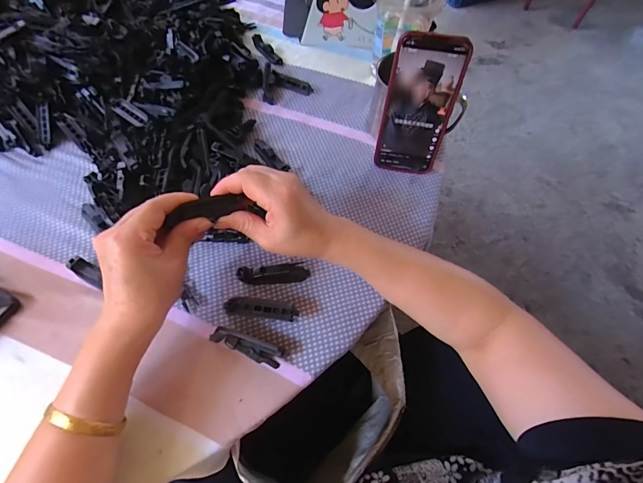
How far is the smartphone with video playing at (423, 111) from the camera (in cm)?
40.1
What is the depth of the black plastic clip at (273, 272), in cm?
37.0
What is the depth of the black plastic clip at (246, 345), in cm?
33.3
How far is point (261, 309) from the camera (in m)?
0.339
